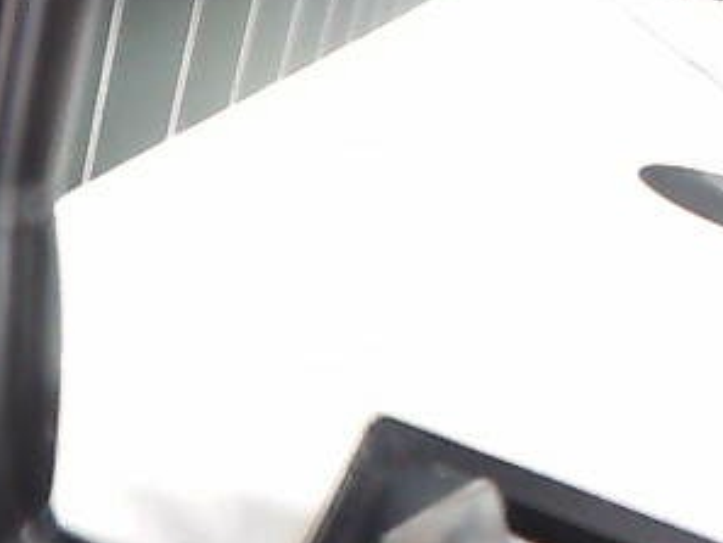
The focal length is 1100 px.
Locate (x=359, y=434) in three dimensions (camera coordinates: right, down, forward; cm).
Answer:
(-0.1, 5.9, 40.1)

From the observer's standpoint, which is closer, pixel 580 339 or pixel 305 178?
pixel 580 339

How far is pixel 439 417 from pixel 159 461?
12.3cm

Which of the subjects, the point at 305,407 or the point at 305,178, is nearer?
the point at 305,407

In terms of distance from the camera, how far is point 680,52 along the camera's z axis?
5.017 ft

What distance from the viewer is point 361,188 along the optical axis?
2.132 feet

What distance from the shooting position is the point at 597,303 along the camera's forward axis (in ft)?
1.92

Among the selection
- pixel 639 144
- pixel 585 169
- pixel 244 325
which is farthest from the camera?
pixel 639 144

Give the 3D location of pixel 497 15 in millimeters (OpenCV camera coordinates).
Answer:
(167, -314, 1348)

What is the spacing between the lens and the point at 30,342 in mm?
154

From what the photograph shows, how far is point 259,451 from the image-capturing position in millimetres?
374

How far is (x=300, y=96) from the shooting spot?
2.001 ft

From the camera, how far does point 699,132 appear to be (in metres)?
1.07

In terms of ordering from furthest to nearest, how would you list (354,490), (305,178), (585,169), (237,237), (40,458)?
1. (585,169)
2. (305,178)
3. (237,237)
4. (354,490)
5. (40,458)

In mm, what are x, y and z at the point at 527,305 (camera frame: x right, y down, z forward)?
(83, 17, 556)

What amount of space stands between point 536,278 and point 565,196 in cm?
17.4

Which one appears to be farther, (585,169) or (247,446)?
(585,169)

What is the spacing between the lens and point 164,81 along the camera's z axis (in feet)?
1.42

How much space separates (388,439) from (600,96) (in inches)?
30.95

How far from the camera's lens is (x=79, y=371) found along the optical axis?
0.39 meters

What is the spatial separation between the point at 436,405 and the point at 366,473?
73 millimetres

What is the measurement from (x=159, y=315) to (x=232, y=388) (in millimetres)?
54
